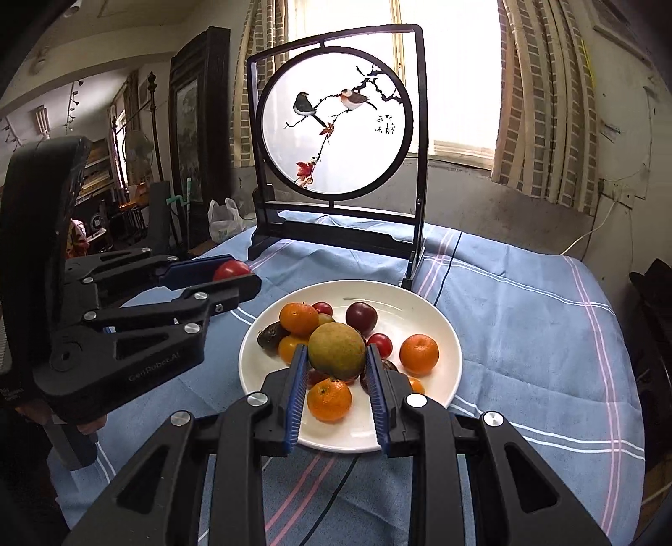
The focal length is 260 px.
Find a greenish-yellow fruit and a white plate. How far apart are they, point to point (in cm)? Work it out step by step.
Greenish-yellow fruit: at (337, 350), depth ≈ 11.2 cm
White plate: at (418, 302), depth ≈ 34.5 cm
Difference across the image ≈ 11.2 cm
Depth difference = 34.5 - 11.2 = 23.3 cm
Distance = √(difference across the image² + depth difference²) = √(11.2² + 23.3²) = 25.9 cm
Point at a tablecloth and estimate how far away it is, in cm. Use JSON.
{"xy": [525, 336], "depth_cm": 30.9}
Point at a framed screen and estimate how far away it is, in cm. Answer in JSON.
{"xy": [336, 126], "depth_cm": 39.0}
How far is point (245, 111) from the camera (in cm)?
98.8
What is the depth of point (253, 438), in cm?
6.1
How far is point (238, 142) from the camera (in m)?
1.056
